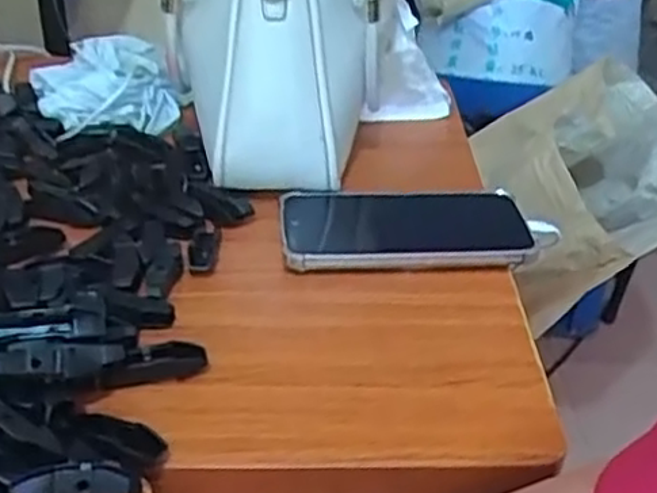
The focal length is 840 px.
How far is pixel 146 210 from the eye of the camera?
562 mm

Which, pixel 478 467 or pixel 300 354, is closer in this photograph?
pixel 478 467

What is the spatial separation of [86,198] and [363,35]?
0.226 meters

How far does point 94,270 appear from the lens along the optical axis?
0.508 meters

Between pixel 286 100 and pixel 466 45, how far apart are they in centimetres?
103.8

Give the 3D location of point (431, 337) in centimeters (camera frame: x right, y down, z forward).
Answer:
(6.1, 5.4, 49.2)

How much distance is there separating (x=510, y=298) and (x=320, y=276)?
0.395 ft

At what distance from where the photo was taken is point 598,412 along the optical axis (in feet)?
4.156

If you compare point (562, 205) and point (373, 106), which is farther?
point (562, 205)

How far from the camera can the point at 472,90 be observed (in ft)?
4.986

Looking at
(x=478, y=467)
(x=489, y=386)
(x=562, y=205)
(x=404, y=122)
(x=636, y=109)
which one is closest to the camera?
(x=478, y=467)

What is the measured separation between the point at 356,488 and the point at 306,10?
31.3 cm

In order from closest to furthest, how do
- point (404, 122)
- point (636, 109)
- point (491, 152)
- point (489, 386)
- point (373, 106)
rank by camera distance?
point (489, 386)
point (373, 106)
point (404, 122)
point (491, 152)
point (636, 109)

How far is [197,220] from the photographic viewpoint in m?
0.567

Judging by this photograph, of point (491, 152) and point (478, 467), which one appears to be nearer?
point (478, 467)

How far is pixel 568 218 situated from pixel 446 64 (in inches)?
33.46

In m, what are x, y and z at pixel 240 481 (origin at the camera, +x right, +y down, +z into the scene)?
(-0.042, 0.113, 0.412)

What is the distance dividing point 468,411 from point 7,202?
1.044ft

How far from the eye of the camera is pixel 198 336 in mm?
480

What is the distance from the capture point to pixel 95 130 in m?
0.652

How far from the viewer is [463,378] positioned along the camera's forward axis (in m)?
0.463

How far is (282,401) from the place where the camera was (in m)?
0.445

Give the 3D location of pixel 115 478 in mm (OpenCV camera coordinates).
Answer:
(-92, 101, 378)
